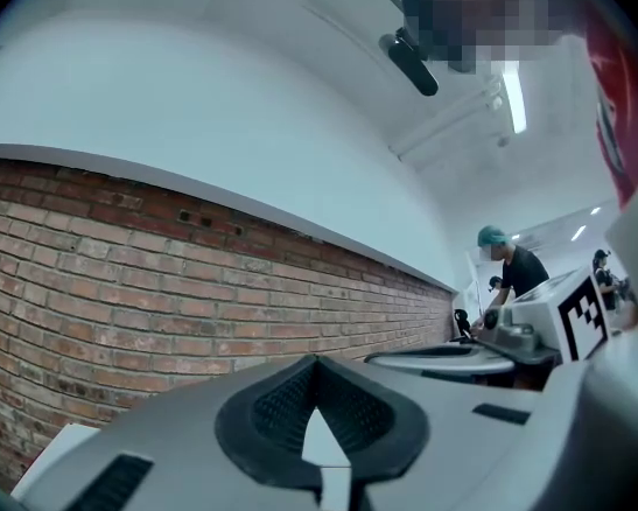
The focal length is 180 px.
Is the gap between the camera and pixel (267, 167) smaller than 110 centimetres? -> yep
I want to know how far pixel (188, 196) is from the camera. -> approx. 54.2 centimetres
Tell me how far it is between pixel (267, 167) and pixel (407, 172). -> approx. 205.0 centimetres
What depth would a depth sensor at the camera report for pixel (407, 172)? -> approx. 202.8 centimetres
